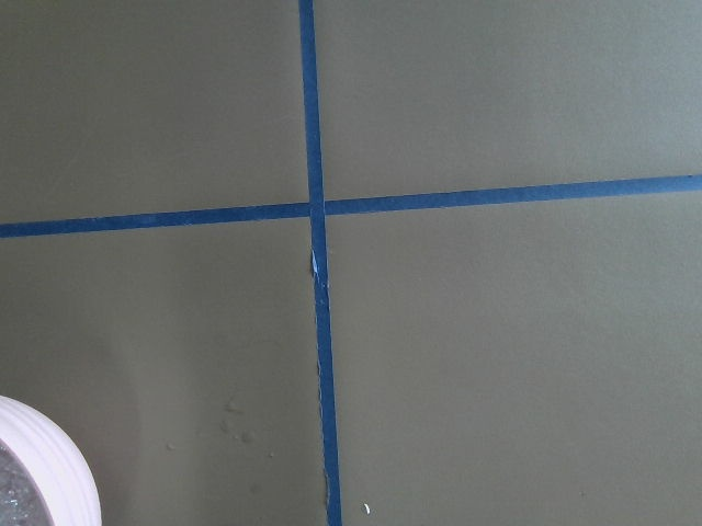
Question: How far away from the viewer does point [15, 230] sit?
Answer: 37.0 cm

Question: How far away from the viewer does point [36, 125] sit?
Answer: 36.9 cm

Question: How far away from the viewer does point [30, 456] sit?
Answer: 26.8 cm

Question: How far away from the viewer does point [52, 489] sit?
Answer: 26.7 cm

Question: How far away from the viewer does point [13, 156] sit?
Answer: 37.0 cm

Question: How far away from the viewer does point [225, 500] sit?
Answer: 35.6 cm

